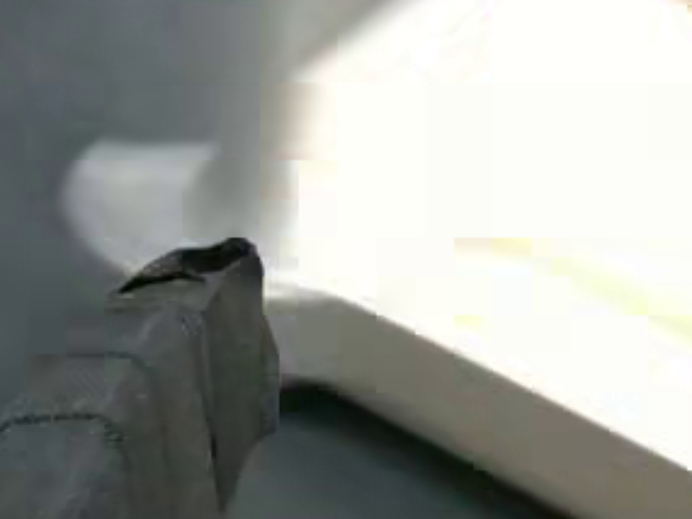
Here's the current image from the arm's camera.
The estimated depth of the spot at pixel (219, 304) from the camera is 0.092 m.
The range from the camera to the spot at pixel (409, 515) is 0.217 m.
The spot at pixel (591, 517) sits 0.218 m from the camera.
Taking the spot at pixel (134, 420) as the reference, the spot at pixel (355, 440) is farther away by 0.153 m.
Comparing how far the spot at pixel (52, 154) and the spot at pixel (433, 345) are from the camera, the farther is the spot at pixel (52, 154).
The 3D distance between the spot at pixel (433, 345) and the spot at pixel (52, 154) comes to 0.123 m.
The spot at pixel (134, 420) and the spot at pixel (219, 304) sit about 0.020 m from each other.
